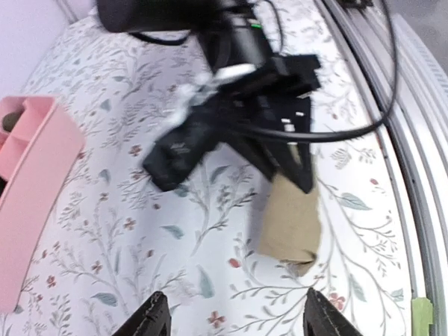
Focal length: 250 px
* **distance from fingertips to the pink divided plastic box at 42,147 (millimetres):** 286
